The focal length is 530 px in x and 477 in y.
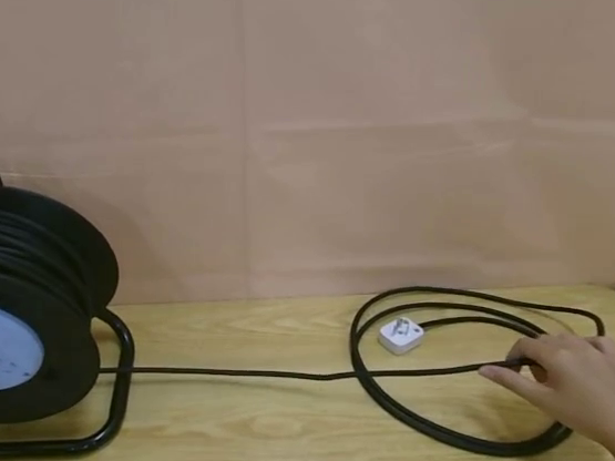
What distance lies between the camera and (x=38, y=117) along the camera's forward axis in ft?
1.685

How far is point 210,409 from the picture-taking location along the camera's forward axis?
568 millimetres

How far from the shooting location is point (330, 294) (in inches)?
29.73

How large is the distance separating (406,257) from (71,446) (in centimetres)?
48.0

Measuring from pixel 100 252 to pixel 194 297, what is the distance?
0.220 m

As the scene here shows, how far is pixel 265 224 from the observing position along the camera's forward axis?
25.91 inches

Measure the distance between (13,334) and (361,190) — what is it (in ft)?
1.356

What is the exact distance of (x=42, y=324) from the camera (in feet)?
1.441

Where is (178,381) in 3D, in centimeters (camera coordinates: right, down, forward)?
(-15.1, 19.6, 59.8)

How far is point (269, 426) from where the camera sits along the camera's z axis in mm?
559

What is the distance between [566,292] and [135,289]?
23.30 inches

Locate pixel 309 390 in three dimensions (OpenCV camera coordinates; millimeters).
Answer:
(1, 201, 602)

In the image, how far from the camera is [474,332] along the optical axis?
2.377 ft

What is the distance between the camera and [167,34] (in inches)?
19.14

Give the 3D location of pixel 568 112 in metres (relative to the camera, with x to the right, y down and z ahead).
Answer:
(0.273, -0.139, 0.616)

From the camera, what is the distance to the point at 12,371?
446mm
